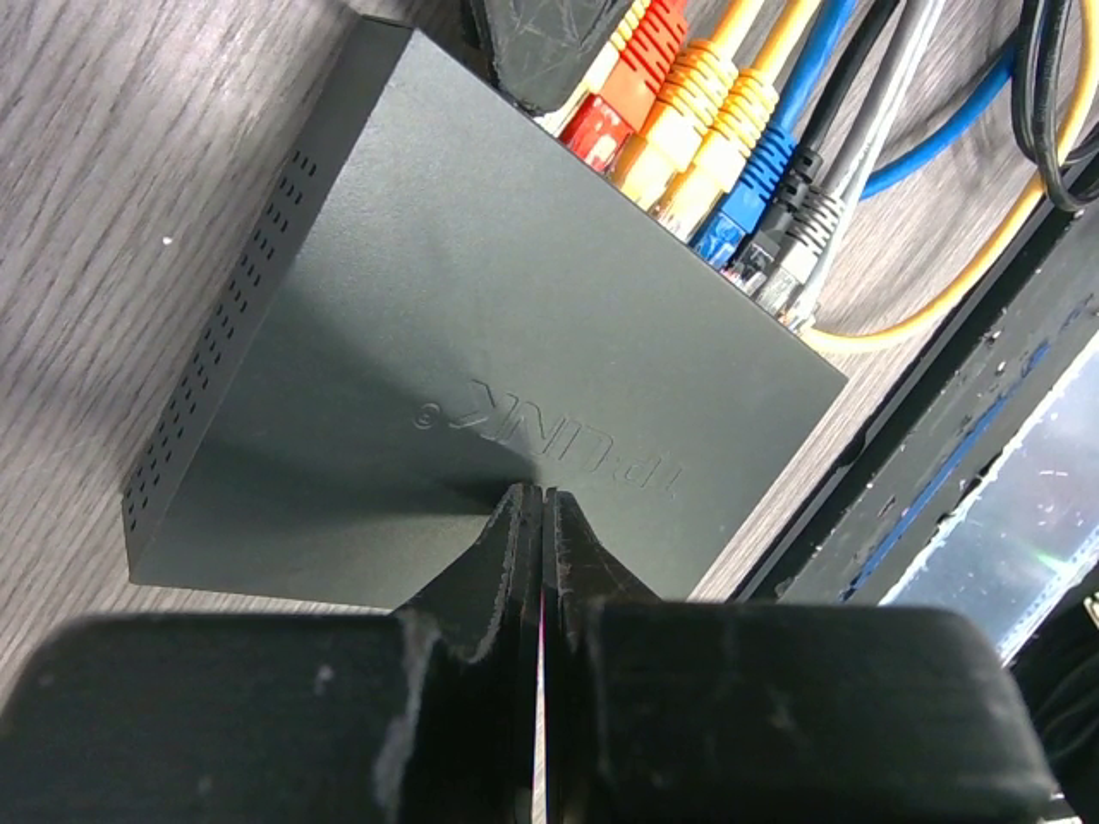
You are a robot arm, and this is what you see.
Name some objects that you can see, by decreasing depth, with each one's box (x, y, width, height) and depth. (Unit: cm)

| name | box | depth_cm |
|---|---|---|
| blue ethernet cable | [860, 48, 155, 151] | 20.3 |
| blue ethernet cable | [692, 0, 165, 266] | 14.9 |
| yellow ethernet cable | [651, 0, 170, 240] | 13.8 |
| yellow ethernet cable | [611, 0, 151, 209] | 12.8 |
| red ethernet cable | [560, 0, 127, 172] | 12.3 |
| black metal network switch | [122, 19, 719, 587] | 11.4 |

